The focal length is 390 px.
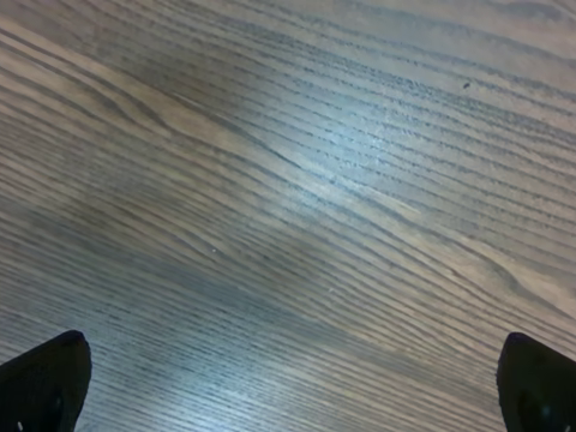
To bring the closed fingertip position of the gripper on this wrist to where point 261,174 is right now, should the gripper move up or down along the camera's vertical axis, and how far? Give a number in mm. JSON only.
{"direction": "up", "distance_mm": 54}

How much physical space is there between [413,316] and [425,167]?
0.08 metres

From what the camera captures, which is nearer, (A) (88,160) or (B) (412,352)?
(A) (88,160)

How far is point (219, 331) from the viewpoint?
0.634 ft

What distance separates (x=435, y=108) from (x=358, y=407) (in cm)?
16.1

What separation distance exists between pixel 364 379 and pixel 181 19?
7.80 inches

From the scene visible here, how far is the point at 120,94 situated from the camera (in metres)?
0.17

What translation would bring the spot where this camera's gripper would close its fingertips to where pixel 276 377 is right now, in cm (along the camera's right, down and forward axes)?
(-0.5, 4.9, 10.6)

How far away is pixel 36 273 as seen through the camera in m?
0.18

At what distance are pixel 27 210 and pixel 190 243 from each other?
0.241 ft

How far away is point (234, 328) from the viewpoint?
0.19 m

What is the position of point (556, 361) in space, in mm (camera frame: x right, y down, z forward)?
(51, 28, 74)

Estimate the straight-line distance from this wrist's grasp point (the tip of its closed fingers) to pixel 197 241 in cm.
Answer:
10.2

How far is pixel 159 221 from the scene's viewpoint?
0.18 metres

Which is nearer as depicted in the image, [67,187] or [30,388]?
[30,388]

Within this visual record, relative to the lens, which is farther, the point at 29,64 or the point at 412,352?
the point at 412,352

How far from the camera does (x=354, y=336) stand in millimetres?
203

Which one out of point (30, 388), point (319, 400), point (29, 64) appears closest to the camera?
point (30, 388)

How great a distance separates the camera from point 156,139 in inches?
6.96

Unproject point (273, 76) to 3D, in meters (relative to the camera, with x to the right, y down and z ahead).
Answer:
(-0.007, -0.064, 0.179)

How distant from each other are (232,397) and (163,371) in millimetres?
37

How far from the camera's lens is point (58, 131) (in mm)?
171

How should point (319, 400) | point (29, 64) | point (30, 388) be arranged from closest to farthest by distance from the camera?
point (30, 388) → point (29, 64) → point (319, 400)

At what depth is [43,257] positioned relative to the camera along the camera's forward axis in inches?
7.00

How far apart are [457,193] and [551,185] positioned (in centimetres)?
5.3

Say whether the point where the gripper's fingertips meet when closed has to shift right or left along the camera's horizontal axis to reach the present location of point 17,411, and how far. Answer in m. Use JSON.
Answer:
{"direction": "left", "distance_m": 0.046}

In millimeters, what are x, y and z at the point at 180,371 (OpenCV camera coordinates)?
(-54, 78, 194)
